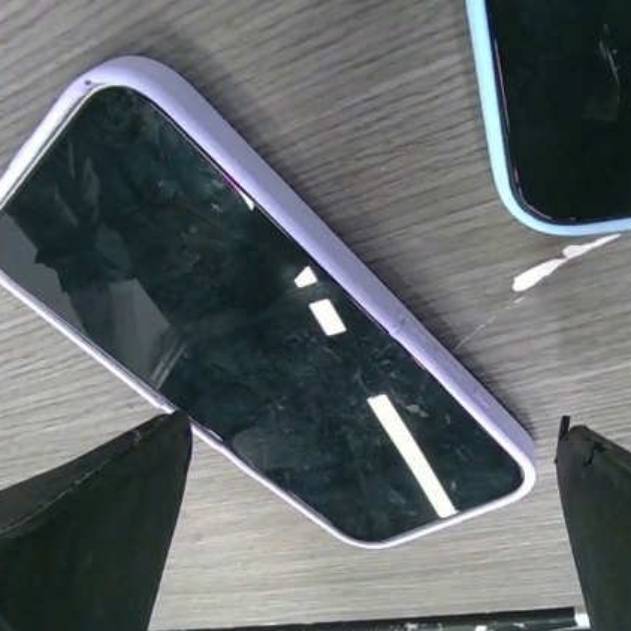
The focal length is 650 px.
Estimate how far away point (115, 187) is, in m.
0.142
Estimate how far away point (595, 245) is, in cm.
14.5
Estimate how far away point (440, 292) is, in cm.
16.0
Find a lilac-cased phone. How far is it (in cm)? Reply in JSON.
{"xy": [254, 382], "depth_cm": 17.6}
